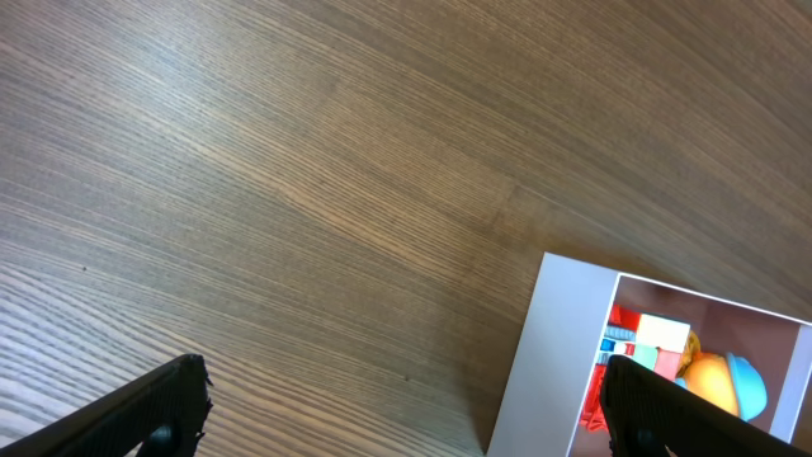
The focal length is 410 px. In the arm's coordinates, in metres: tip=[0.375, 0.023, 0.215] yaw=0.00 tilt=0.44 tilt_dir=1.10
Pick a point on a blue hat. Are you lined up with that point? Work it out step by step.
Blue hat: at (749, 382)
Spot straight below the gripper: (343, 253)
Gap right in the picture ≈ 0.326 m
Gap up in the picture ≈ -0.105 m
Picture right, in the arm's axes = (cos(yaw), sin(yaw)) = (cos(0.00), sin(0.00)) = (1.000, 0.000)
Picture up, in the arm's axes = (-sin(yaw), cos(yaw)) = (0.000, 1.000)
Move = gap right * picture right + gap up * picture up = 0.326 * (1.000, 0.000) + (-0.105) * (0.000, 1.000) = (0.326, -0.105) m
New position = tip + move = (0.375, 0.023) + (0.326, -0.105) = (0.701, -0.082) m
Length of the move = sqrt(0.326^2 + (-0.105)^2) = 0.342 m
Lined up (within 0.02 m)? 0.342 >= 0.02, so no
